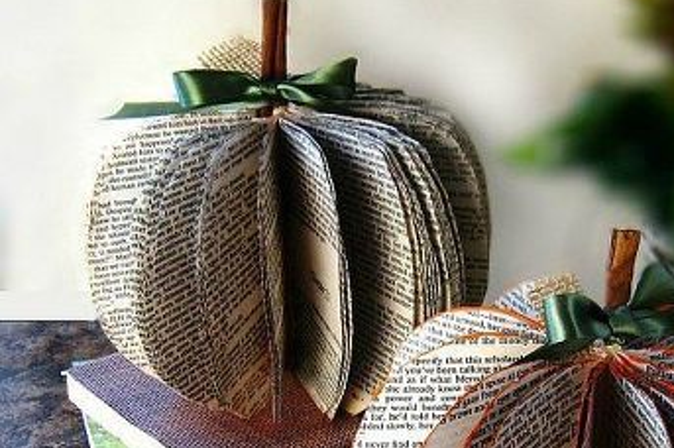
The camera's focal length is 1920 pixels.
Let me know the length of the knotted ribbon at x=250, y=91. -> Roughly 10 cm
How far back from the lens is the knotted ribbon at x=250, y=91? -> Roughly 76 cm
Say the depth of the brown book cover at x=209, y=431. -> Roughly 77 cm
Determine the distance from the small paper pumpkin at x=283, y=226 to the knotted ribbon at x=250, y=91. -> Roughly 6 cm
